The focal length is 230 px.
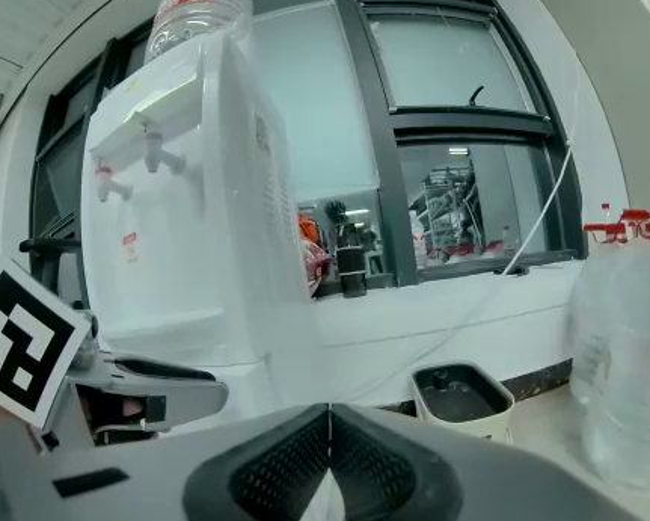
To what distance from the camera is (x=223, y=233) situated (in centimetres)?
22.0

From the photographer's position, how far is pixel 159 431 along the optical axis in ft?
0.348

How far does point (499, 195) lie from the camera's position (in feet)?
3.352

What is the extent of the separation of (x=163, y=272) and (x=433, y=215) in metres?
1.064

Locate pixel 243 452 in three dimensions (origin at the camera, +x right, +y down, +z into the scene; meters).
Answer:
(-0.028, 0.061, 0.057)

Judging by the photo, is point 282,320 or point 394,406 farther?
point 394,406

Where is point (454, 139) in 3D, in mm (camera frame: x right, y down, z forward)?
(575, -561, 895)

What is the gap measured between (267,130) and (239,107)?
0.115 metres

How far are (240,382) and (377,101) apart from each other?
3.330 feet

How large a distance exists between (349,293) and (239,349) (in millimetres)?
561

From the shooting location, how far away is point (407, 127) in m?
0.824

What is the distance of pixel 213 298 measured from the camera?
0.818ft

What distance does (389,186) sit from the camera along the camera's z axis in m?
0.788

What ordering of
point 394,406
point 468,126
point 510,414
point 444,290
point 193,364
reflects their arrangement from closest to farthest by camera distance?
point 193,364 < point 510,414 < point 394,406 < point 444,290 < point 468,126

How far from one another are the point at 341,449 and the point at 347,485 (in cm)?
1.9

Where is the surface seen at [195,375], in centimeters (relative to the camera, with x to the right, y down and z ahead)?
(-12.5, 10.6, 18.4)

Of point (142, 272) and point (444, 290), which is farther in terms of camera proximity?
point (444, 290)

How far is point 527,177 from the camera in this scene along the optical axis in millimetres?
948

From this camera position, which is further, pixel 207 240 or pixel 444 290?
pixel 444 290

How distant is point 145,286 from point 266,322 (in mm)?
185

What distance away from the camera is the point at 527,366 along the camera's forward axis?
474mm

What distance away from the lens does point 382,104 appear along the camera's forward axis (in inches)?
31.90

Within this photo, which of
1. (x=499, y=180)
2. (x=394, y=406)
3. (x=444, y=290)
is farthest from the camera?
(x=499, y=180)
